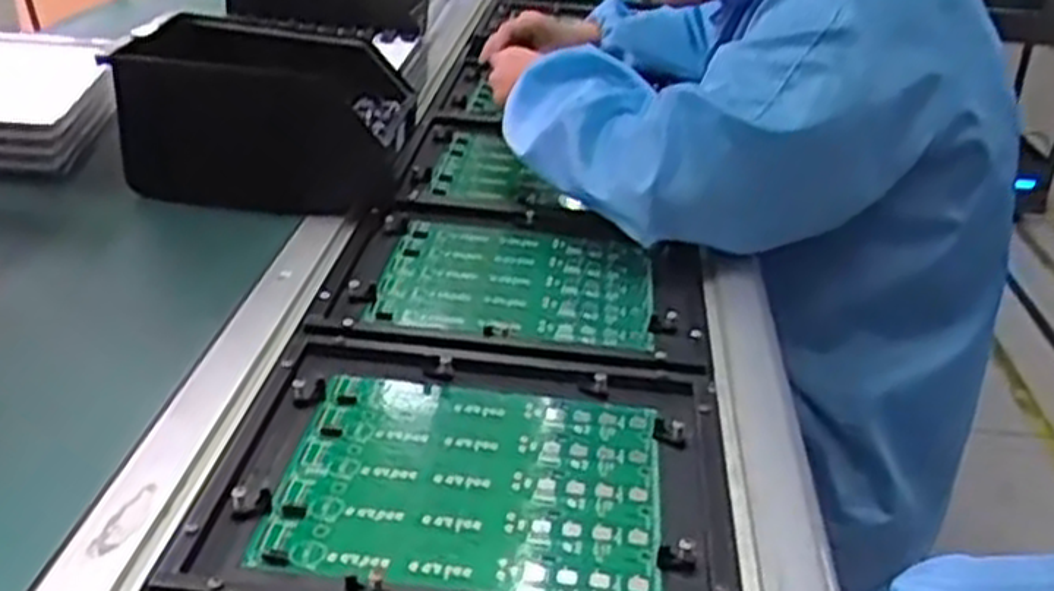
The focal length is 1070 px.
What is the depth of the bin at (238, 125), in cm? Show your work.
Edges: (100, 60), (414, 94)
Actual size: about 26.7 cm
Size in the image = sqrt((414 - 100)^2 + (94 - 60)^2) = 316 px
Depth = focal length * actual size / size in the image = 1070 * 26.7 / 316 = 90.4 cm
